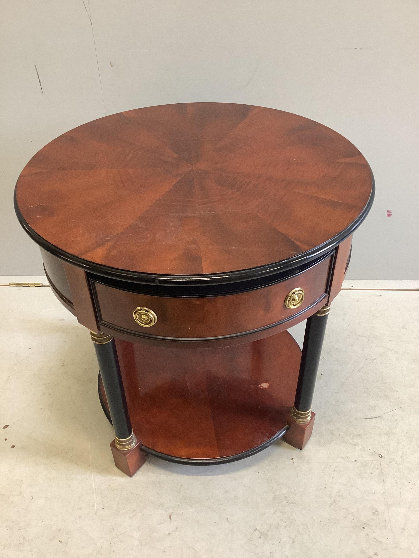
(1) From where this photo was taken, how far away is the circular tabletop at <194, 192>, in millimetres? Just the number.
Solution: 1228
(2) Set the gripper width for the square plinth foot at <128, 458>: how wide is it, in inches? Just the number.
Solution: 3.0
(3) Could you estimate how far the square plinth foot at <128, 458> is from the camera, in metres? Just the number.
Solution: 1.498
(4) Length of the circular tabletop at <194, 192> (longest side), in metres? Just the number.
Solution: 0.682
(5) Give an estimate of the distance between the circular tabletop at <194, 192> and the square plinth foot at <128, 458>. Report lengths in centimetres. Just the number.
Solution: 66.1
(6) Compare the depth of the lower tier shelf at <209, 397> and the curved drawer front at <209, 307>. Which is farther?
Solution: lower tier shelf
